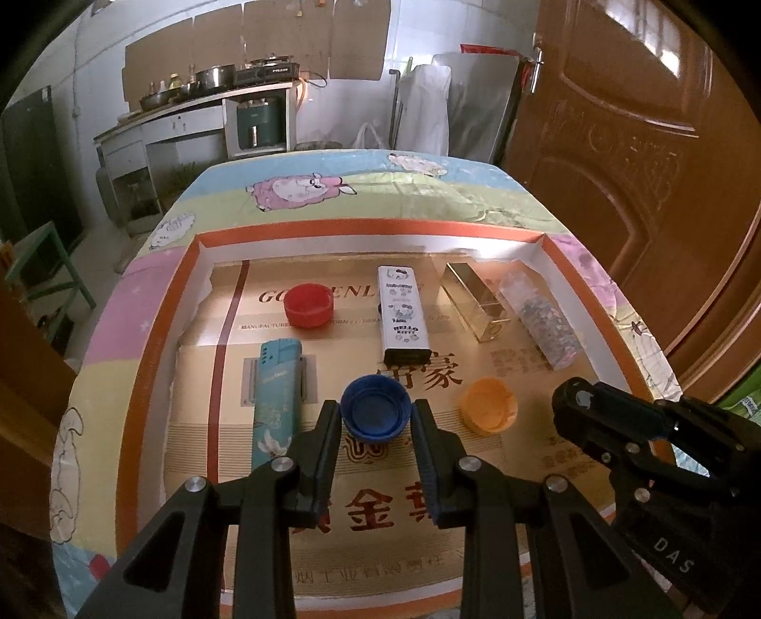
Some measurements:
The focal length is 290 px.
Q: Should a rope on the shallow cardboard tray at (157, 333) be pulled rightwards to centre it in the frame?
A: yes
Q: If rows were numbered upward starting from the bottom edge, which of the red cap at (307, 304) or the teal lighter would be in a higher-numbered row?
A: the red cap
